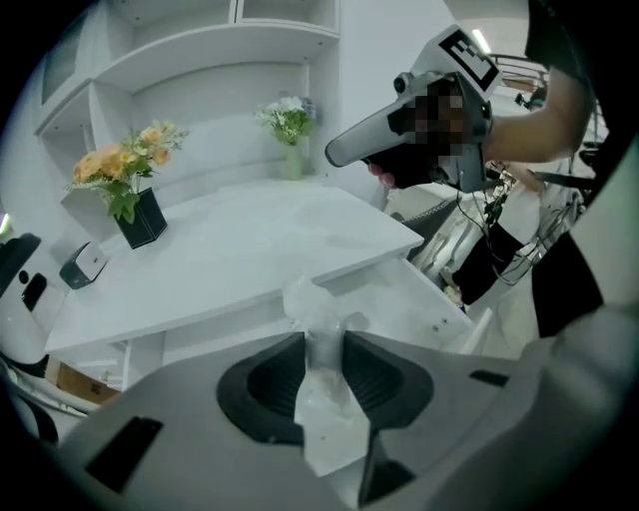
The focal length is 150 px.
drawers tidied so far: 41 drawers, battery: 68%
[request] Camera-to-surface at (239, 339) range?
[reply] ~23.4 cm
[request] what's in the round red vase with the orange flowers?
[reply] the vase with the orange flowers is actually black and angular, not round and red.
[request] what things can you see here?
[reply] flowers, a white desk, shelves, a drawer, a gripper, a person's arm
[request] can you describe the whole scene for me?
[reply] a gripper with dark jaws is holding something whitish and see-through in front of a white desk with shelves above it. two bunches of flowers stand on the desk and a drawer is pulled out below. on the right, someone's arm is holding up a grey device with a black and white marker on it.
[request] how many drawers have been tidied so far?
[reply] 41 drawers have been tidied so far.
